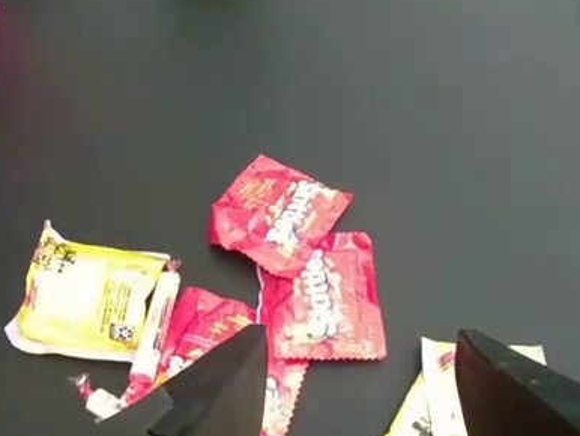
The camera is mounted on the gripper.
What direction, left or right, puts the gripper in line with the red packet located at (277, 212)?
left
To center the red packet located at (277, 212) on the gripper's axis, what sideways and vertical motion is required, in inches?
left by 1.6, down by 0.9
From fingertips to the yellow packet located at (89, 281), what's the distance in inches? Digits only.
8.2
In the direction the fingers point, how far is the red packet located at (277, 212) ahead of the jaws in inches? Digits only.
7.9
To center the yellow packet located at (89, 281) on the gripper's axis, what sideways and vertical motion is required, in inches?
left by 5.5, down by 1.9
